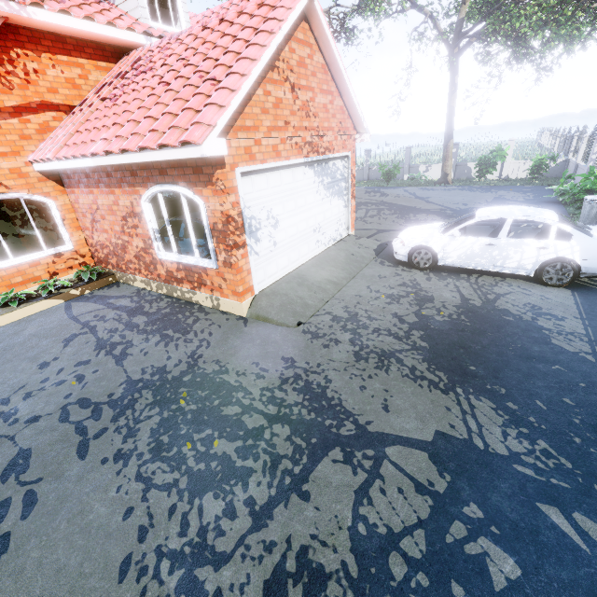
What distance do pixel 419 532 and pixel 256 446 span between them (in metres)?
1.86

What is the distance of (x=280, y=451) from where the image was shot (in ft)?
11.4

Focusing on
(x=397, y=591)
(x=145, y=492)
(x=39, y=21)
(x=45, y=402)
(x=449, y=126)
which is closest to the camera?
(x=397, y=591)

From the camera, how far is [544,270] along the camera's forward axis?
646cm

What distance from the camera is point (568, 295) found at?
6156mm

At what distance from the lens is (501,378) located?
167 inches

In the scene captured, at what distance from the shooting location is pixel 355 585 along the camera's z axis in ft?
7.82

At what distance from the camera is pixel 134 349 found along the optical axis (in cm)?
561

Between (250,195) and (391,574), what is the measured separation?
19.2 ft

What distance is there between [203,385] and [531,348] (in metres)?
5.20

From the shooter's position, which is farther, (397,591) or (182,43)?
(182,43)

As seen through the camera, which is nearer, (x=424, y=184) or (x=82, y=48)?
(x=82, y=48)

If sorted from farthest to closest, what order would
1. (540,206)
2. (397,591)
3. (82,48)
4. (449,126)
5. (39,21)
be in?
(449,126) → (540,206) → (82,48) → (39,21) → (397,591)

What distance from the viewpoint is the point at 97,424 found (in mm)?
4055

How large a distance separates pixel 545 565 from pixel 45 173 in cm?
1151

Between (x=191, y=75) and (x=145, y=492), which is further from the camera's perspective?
(x=191, y=75)

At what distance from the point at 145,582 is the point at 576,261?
843 cm

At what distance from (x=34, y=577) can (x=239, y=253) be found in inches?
189

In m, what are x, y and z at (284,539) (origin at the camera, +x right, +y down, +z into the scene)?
(-0.12, 2.18, 2.70)

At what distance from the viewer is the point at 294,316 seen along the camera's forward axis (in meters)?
6.08

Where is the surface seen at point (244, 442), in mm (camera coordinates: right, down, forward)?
(-652, 1753, 3631)

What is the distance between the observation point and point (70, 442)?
12.6 feet

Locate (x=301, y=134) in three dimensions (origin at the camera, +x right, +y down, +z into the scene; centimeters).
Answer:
(8, -379, 691)
